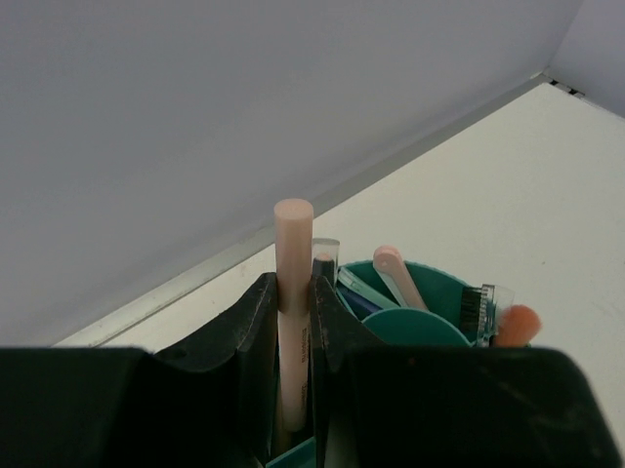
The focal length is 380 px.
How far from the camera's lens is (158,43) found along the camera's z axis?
21.0 cm

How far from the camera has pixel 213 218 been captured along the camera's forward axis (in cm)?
33.3

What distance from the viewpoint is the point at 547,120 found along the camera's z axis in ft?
1.545

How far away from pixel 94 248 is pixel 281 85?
182mm

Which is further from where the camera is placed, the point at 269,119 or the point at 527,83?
the point at 527,83

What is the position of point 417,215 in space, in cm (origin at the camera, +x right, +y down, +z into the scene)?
(10.6, -2.3, 37.3)

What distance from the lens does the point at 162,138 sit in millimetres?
251

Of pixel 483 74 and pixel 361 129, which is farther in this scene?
pixel 483 74

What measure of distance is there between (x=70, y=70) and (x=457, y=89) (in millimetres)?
405

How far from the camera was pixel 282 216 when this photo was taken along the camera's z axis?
126 mm

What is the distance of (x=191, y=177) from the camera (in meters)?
0.289

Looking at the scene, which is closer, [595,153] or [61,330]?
[61,330]

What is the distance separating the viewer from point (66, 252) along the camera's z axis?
10.32 inches

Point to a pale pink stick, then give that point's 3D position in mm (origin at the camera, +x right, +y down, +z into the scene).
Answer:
(294, 244), at (-5, 1, 130)

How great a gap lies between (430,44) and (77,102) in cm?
31.1

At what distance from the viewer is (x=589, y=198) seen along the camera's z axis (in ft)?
1.286

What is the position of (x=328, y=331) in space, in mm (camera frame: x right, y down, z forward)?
(5, 21, 90)

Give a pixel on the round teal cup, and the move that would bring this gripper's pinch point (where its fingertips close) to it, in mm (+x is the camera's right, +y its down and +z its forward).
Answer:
[439, 292], offset (83, 15, 77)

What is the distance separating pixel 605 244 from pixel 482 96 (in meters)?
0.245
